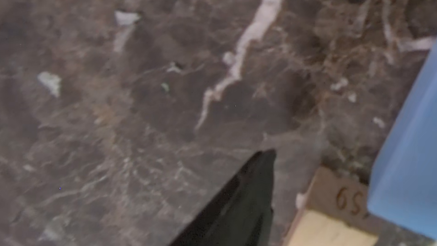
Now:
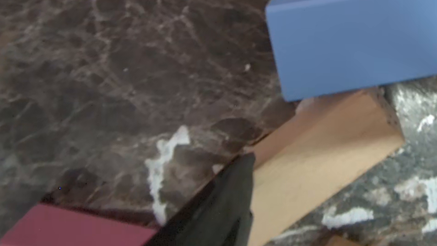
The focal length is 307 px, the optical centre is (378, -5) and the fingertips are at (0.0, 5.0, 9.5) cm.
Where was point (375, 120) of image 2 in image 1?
[335, 226]
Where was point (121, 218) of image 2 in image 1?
out of view
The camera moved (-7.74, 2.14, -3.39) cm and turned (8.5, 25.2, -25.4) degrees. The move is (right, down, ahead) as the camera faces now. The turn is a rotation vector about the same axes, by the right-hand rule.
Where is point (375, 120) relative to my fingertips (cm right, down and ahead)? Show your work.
In image 1: (335, 226)
Lens distortion: small
Corrected for the turn = (335, 226) rotated by (-8.5, -25.2, 25.4) degrees = (-10, 296)
Disparity in x = -10 − 375 = -385 px
Pixels from centre = -10 − 378 = -388 px
Depth = (focal length × move right − pixels from centre × move ahead) ÷ disparity = (307 × (-7.74) − (-388) × (-3.39)) ÷ (-385) = (-2376.18 − 1315.32) ÷ (-385) = -3691.5 ÷ (-385) = 9.6 cm
Right of the camera ≈ -0.1 cm
Down from the camera ≈ 3.7 cm
Offset = (right, down, depth) − fingertips = (-0.1, 3.7, 9.6) − (0.0, 5.0, 9.5) = (-0.1, -1.3, 0.1) cm
Between the fingers? maybe
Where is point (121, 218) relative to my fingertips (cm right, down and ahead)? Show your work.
In image 1: out of view, so can't triangulate
Estimated depth ≈ 11.2 cm
Right of the camera ≈ -9.4 cm
Down from the camera ≈ 7.7 cm
Offset = (right, down, depth) − fingertips = (-9.4, 7.7, 11.2) − (0.0, 5.0, 9.5) = (-9.4, 2.7, 1.7) cm
Between the fingers? no
